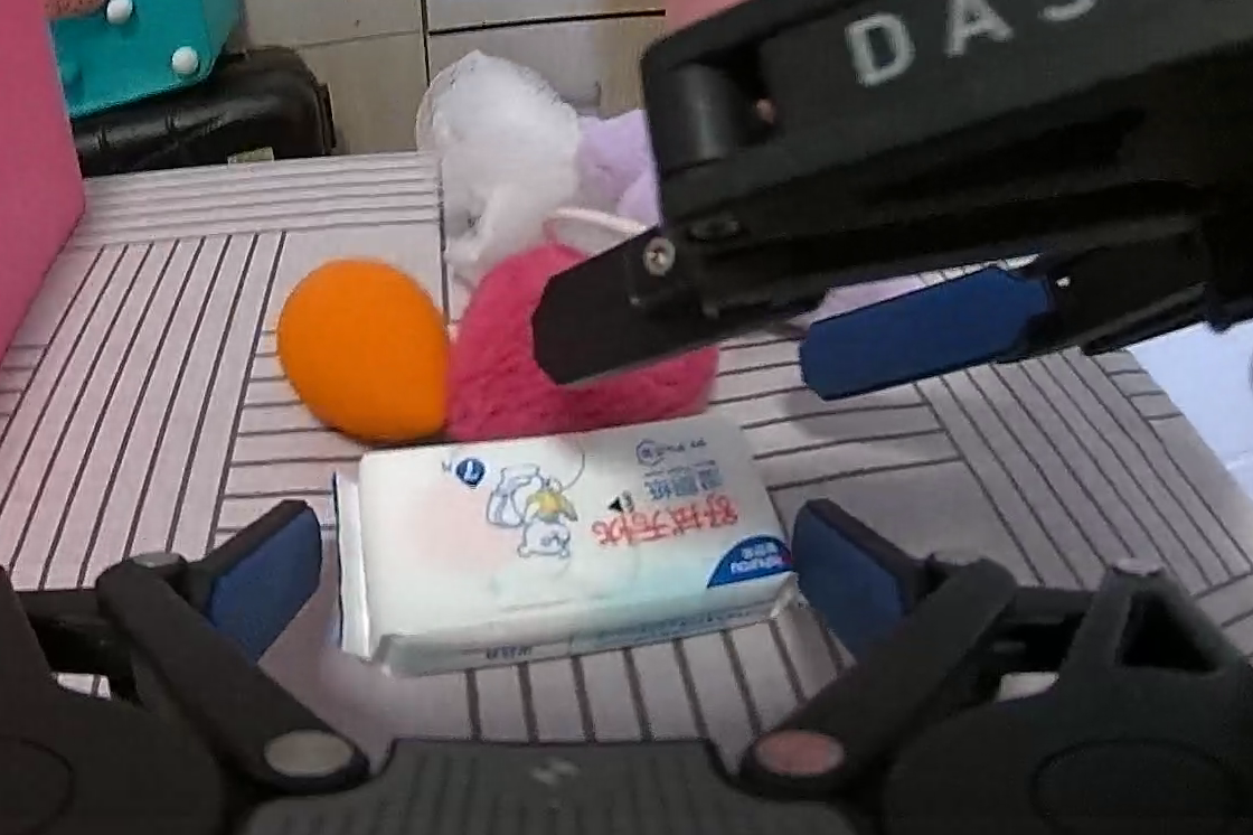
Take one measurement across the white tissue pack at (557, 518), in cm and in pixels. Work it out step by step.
Actual size ≈ 4.2 cm
Endpoints: (548, 436), (572, 653)
Size in the image = √((572 - 548)² + (653 - 436)²) = 218 px
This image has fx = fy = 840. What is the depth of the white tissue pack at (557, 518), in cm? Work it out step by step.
Depth = focal length · actual size / size in the image = 840 · 4.2 / 218 = 16.2 cm
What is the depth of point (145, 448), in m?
0.194
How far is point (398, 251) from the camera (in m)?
0.273
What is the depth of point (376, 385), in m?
0.179
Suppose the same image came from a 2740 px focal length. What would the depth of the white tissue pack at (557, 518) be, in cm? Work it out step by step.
Depth = focal length · actual size / size in the image = 2740 · 4.2 / 218 = 52.8 cm
